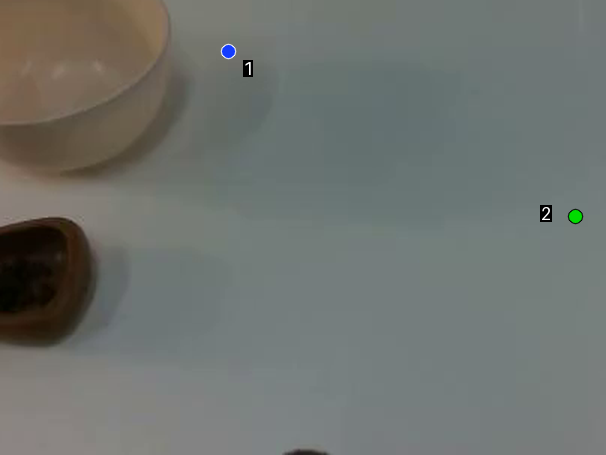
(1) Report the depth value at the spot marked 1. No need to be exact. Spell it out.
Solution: Six hundred thirty-one millimetres.
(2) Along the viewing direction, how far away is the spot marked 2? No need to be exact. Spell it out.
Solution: Four hundred ninety-eight millimetres.
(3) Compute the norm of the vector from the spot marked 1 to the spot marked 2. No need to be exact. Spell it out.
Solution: Two hundred sixty-six millimetres.
